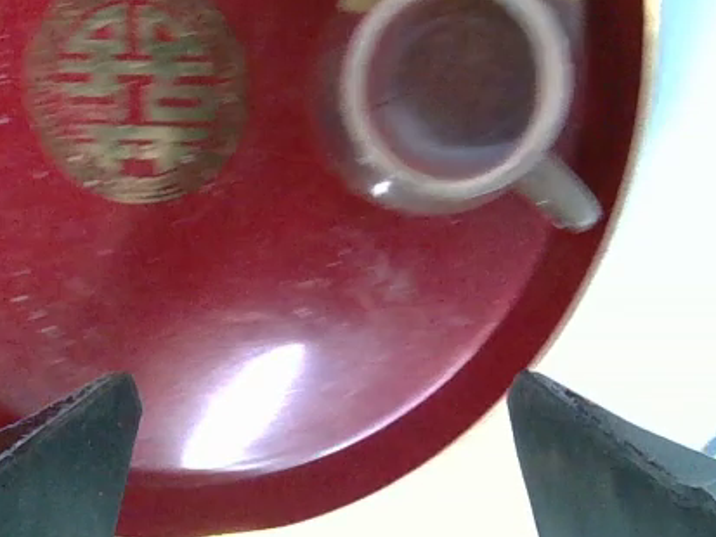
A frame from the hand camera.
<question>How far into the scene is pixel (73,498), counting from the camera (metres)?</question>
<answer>0.109 metres</answer>
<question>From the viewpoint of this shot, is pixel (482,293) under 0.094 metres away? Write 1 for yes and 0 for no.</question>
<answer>0</answer>
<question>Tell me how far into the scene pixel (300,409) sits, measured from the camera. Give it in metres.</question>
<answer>0.238 metres</answer>
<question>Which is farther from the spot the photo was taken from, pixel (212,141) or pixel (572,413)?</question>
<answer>Pixel (212,141)</answer>
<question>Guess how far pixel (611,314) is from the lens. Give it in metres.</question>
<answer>0.232 metres</answer>
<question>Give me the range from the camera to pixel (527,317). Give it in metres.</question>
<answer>0.220 metres</answer>
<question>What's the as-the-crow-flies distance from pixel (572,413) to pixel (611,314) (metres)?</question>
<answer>0.128 metres</answer>
